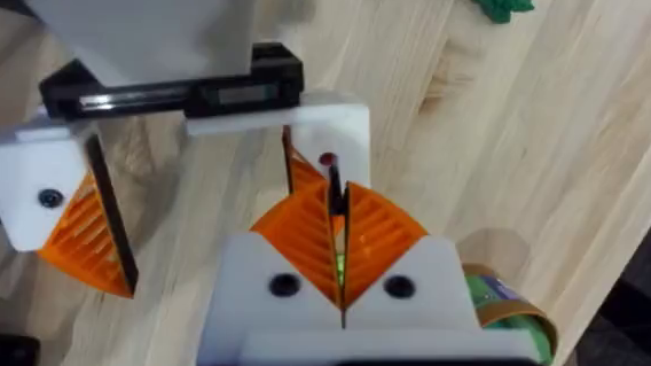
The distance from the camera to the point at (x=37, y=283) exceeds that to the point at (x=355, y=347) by two hundred ninety-five millimetres.
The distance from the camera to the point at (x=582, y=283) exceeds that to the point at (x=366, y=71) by one hundred ninety-six millimetres.
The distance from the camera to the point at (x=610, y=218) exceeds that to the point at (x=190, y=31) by four hundred fifteen millimetres.
